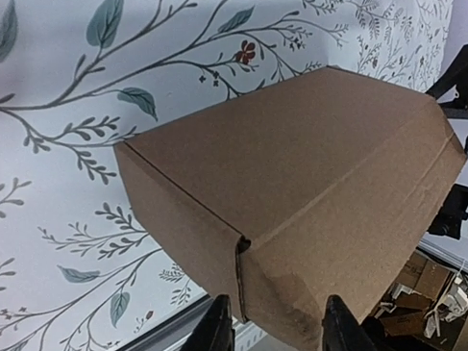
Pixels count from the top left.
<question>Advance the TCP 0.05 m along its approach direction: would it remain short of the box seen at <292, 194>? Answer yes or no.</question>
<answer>no</answer>
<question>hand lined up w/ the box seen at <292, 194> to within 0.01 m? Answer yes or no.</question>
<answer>no</answer>
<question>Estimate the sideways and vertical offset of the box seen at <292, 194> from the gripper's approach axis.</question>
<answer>right: 0.005 m / up: 0.022 m</answer>
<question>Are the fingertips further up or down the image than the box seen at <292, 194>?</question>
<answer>down</answer>
